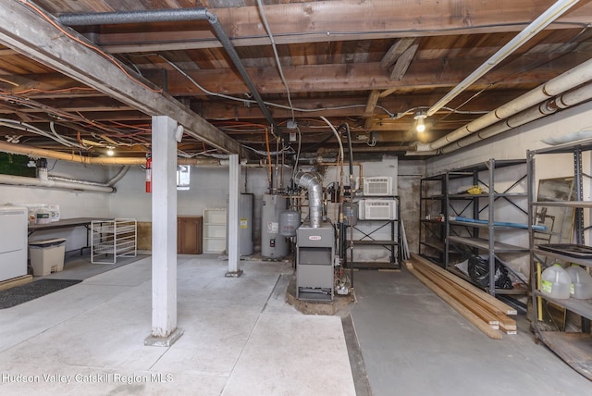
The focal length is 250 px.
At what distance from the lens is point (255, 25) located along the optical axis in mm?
1521

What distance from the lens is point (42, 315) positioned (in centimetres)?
281

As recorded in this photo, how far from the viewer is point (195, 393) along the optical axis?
5.58 ft

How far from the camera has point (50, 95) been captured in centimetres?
227

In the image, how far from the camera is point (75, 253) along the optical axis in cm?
580

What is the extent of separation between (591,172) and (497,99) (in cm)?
113

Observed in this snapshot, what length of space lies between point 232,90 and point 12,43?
4.51ft

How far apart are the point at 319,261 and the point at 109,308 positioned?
2623 mm

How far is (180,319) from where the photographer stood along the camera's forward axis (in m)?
2.72

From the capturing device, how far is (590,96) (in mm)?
2000

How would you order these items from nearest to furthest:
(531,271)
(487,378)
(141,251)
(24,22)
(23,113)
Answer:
(24,22) → (487,378) → (531,271) → (23,113) → (141,251)

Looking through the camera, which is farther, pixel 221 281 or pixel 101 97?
pixel 221 281

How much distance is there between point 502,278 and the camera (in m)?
3.12

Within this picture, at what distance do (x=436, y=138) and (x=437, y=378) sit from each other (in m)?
3.81

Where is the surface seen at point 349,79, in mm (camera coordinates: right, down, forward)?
(465, -1038, 2148)

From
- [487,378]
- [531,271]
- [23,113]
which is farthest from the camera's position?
[23,113]

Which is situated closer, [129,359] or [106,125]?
[129,359]

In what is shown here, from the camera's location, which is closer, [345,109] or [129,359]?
[129,359]

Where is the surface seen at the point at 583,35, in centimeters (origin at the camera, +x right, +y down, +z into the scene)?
(207, -117, 177)

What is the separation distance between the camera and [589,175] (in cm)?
226

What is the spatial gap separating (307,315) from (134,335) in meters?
1.77

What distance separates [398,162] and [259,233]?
3.65 metres

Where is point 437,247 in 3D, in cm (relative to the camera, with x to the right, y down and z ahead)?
(264, 93, 460)
